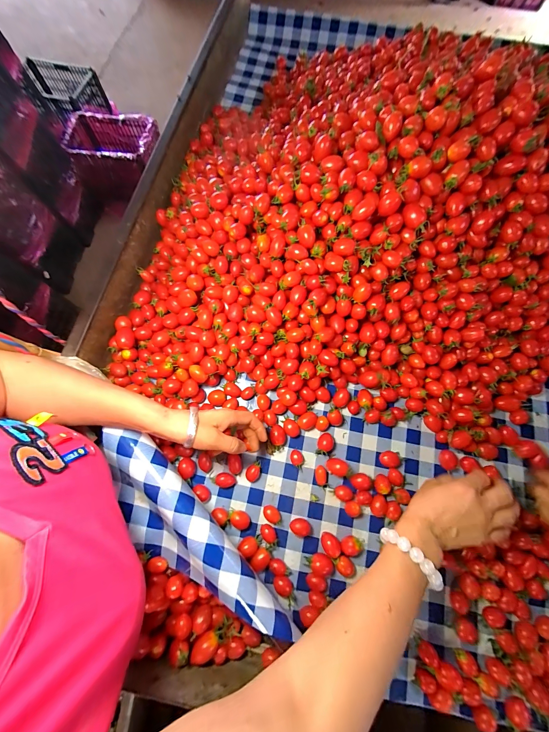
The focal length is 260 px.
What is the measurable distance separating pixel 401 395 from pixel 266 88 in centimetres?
82.4

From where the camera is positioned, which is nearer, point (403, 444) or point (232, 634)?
point (232, 634)

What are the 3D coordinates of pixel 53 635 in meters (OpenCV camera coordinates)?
(-0.152, 0.186, 0.178)

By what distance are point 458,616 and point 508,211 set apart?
61.1cm

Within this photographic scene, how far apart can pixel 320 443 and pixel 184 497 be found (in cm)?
21.9

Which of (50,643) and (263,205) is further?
(263,205)

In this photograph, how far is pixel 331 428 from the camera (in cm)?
45.3

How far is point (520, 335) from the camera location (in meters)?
0.472

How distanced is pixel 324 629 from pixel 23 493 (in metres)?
0.311

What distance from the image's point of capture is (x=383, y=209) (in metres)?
0.377

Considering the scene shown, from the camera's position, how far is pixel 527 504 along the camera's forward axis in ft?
1.388

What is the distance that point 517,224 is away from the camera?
0.396m

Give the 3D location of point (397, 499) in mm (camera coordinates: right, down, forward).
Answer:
(196, 214, 415)

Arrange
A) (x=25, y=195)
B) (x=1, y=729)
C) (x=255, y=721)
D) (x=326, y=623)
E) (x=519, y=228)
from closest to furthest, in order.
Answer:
(x=1, y=729)
(x=255, y=721)
(x=326, y=623)
(x=519, y=228)
(x=25, y=195)

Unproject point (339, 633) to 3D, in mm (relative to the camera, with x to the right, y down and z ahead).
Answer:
(64, 265, 258)

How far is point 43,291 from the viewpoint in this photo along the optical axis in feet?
4.165

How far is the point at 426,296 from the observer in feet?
1.397

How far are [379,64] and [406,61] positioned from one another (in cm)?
6.6

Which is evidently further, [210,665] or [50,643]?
[210,665]

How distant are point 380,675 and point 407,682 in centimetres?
23.4

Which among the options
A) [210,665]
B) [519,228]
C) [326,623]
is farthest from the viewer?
[519,228]

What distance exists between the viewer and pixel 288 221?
15.75 inches

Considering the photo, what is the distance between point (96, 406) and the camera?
31.8 cm
